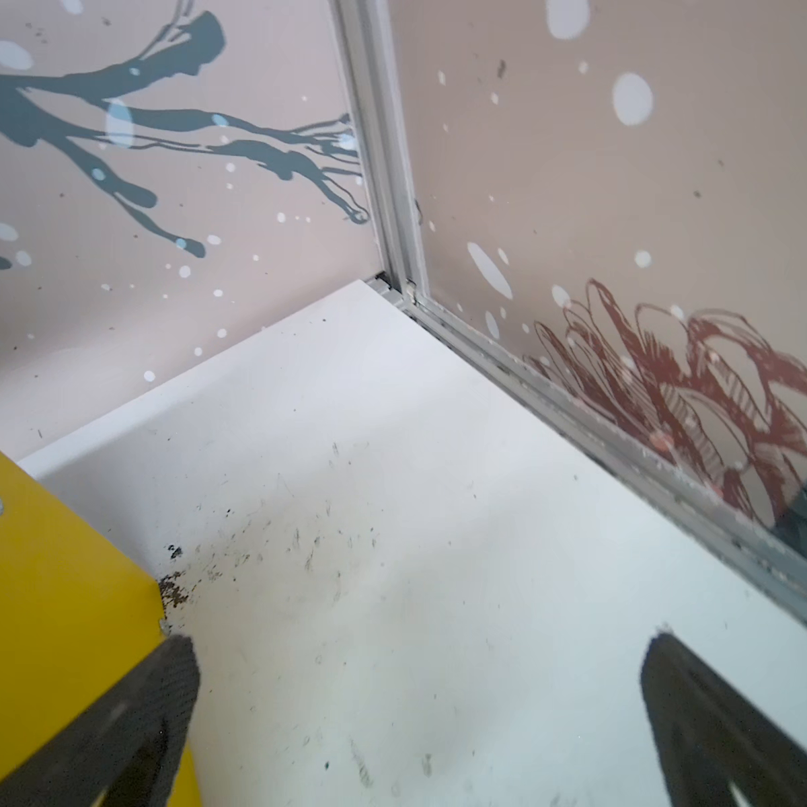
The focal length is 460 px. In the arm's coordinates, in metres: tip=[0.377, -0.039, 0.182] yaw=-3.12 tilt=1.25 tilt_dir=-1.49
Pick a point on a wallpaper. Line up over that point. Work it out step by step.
Wallpaper: pixel (744, 214)
Spot straight below the gripper: (485, 777)
Error right in the picture ≈ 0.160 m
Error up in the picture ≈ 0.184 m
Picture right, in the arm's axes = (cos(yaw), sin(yaw)) = (cos(-3.12), sin(-3.12)) = (-1.000, -0.022)
Picture up, in the arm's axes = (-sin(yaw), cos(yaw)) = (0.022, -1.000)
Move = error right × picture right + error up × picture up = 0.160 × (-1.000, -0.022) + 0.184 × (0.022, -1.000) = (-0.156, -0.188) m
Target = tip + move = (0.377, -0.039) + (-0.156, -0.188) = (0.221, -0.227) m
Distance to move = √((-0.156)² + (-0.188)²) = 0.244 m
Lined up already (within 0.02 m)? 0.244 ≥ 0.02, so no
